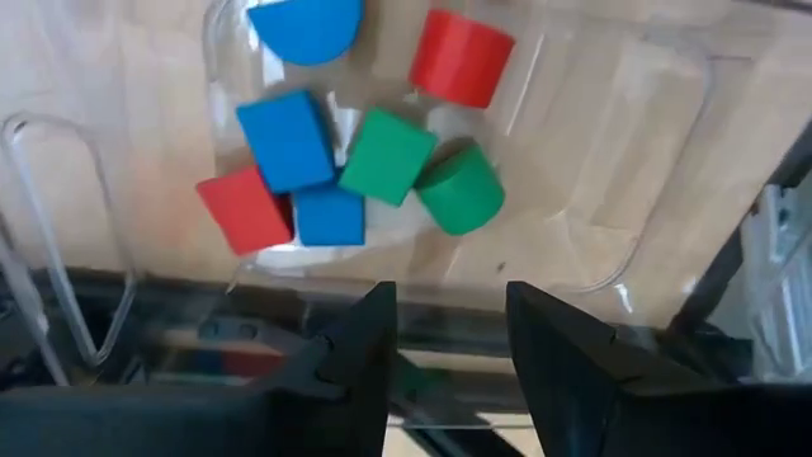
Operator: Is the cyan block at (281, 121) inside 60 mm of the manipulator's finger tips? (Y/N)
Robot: N
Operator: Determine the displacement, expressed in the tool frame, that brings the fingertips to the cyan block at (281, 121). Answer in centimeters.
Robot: left 6.0 cm, up 4.2 cm, forward 6.8 cm
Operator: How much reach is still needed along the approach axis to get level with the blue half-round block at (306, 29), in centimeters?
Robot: roughly 5.7 cm
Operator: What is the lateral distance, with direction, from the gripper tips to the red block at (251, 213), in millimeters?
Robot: left 79 mm
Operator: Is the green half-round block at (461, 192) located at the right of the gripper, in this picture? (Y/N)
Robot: Y
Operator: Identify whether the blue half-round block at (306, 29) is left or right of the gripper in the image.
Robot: left
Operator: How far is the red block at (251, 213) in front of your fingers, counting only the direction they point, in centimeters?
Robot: roughly 7.4 cm
